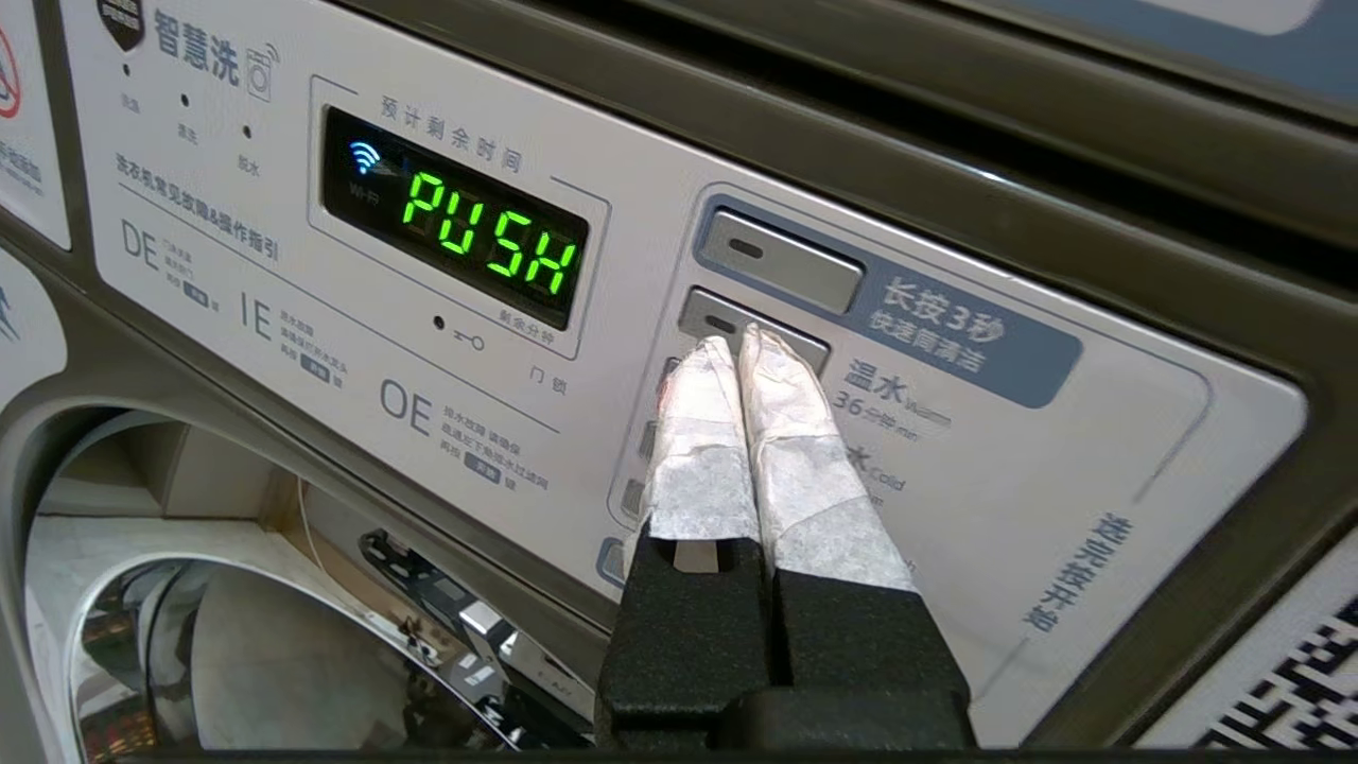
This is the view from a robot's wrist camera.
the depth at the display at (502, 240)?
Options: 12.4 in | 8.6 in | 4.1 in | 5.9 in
5.9 in
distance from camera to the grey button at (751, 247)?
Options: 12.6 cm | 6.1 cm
12.6 cm
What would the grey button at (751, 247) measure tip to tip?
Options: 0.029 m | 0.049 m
0.029 m
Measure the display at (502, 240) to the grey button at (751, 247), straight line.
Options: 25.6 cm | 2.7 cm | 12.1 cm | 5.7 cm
5.7 cm
